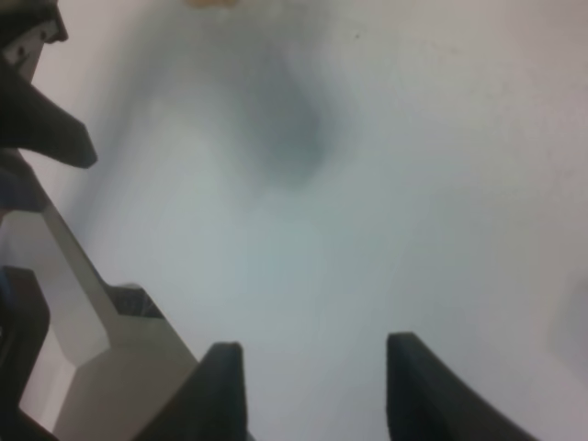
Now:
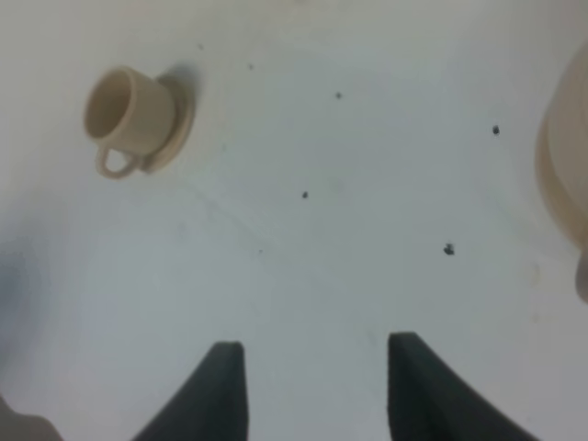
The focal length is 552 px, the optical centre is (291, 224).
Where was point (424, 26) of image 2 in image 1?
out of view
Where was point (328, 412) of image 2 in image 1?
[442, 170]
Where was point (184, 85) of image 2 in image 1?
out of view
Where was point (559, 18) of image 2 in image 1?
out of view
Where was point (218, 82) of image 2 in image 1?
out of view
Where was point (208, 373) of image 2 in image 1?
on the gripper
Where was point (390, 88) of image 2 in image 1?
out of view
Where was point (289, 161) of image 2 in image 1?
out of view
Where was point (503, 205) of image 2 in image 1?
out of view
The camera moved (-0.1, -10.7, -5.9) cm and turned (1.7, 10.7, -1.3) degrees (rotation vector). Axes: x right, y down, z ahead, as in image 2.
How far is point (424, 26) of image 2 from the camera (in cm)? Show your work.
In image 1: out of view, so can't triangulate
Depth by eye ≈ 28.8 cm
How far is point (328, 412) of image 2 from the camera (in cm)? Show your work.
In image 1: (442, 170)
Lens distortion: small
Without the rotation = (442, 170) rotated by (-1.7, -10.7, 1.3) degrees = (336, 190)
Disparity in y = 190 - 412 = -222 px
Pixels from centre = 190 - 224 = -34 px
Depth = (focal length × move down - pixels from centre × move ahead) / disparity = (552 × (-10.7) - (-34) × (-5.9)) / (-222) = (-5906.4 - 200.6) / (-222) = -6107 / (-222) = 27.5 cm
